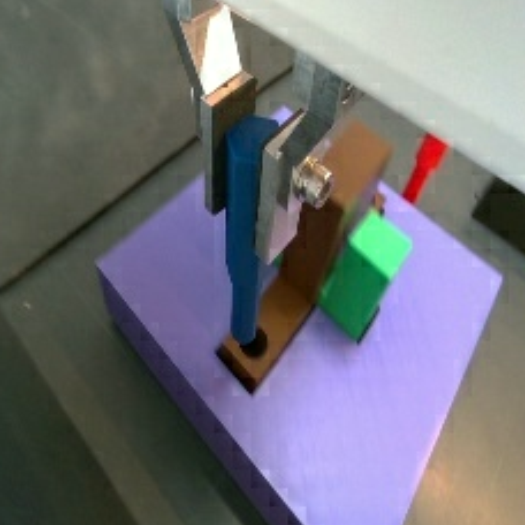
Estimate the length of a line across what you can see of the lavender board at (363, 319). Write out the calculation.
True size ≈ 24.2 cm
Endpoints: (206, 441), (459, 245)
Size in the image = sqrt((459 - 206)^2 + (441 - 245)^2) = 320 px
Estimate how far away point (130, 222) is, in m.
0.358
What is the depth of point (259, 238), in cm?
13.8
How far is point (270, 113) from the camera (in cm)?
46.0
